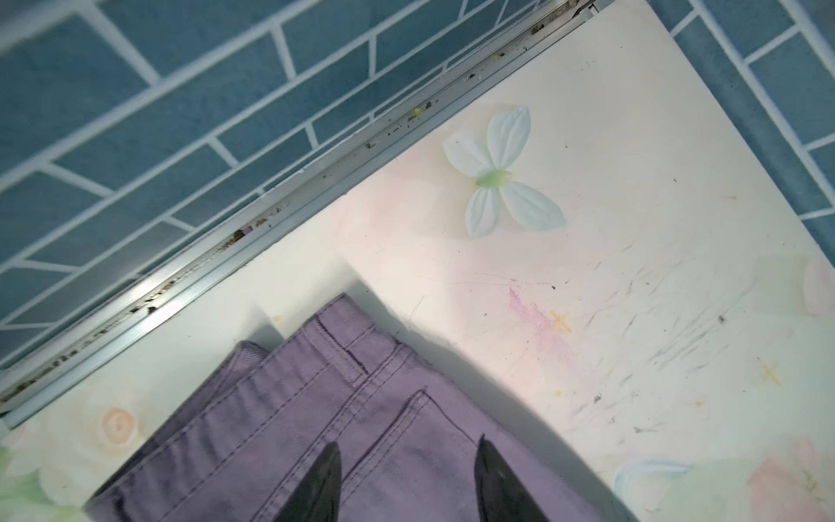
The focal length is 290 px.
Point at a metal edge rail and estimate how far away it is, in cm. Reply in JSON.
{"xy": [323, 182], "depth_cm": 23.8}
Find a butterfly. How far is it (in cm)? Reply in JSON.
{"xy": [482, 162], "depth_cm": 25.0}
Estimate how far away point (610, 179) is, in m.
0.260
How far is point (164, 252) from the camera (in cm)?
22.7
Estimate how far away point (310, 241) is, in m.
0.231
